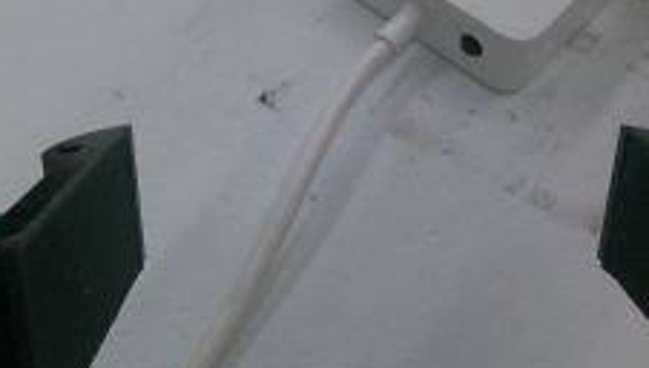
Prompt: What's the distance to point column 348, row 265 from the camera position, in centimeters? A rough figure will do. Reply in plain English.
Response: Point column 348, row 265 is at a depth of 20 centimeters.

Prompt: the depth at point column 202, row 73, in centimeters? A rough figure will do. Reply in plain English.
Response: The depth of point column 202, row 73 is 24 centimeters.

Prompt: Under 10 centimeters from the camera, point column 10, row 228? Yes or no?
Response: Yes

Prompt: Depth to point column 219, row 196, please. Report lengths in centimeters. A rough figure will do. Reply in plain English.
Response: Along the camera's viewing axis, point column 219, row 196 is 21 centimeters out.

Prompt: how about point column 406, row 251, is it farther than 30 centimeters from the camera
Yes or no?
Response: No

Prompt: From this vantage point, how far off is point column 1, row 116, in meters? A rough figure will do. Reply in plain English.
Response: Point column 1, row 116 has a depth from the camera of 0.24 meters.

